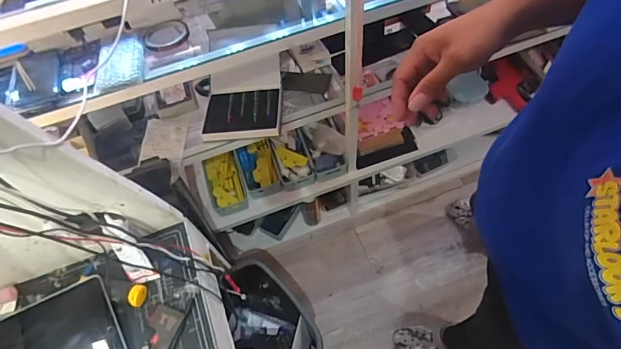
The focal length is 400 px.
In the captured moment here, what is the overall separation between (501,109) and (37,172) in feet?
4.210

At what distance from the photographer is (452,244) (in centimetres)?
141.0

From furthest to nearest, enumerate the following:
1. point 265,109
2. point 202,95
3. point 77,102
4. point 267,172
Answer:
point 267,172 > point 202,95 > point 265,109 > point 77,102

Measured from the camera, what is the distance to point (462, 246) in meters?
1.400

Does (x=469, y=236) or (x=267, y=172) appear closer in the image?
(x=267, y=172)

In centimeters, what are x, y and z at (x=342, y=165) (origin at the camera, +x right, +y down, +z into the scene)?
(9.4, -2.7, 119.8)

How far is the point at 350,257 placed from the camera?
1.421 meters

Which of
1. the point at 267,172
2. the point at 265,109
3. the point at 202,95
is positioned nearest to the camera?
the point at 265,109

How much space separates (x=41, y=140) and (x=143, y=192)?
178 millimetres

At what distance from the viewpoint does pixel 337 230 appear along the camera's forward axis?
57.52 inches

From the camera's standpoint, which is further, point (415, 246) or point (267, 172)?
point (415, 246)

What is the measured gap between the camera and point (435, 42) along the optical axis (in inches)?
17.39

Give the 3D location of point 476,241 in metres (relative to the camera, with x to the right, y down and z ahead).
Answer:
(0.568, 0.228, 1.383)

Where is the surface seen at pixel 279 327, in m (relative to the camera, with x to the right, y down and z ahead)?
(-0.073, 0.364, 0.962)

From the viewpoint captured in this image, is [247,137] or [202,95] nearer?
[247,137]

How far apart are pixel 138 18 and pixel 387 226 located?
1.036 meters

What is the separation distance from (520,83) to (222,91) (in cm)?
95.9

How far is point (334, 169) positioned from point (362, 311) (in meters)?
0.491

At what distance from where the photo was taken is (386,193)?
4.815ft

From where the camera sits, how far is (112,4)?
0.563 metres

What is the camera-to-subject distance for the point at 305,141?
1.258 m

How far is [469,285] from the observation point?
4.389 feet

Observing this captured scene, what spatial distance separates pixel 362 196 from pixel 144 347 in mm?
973
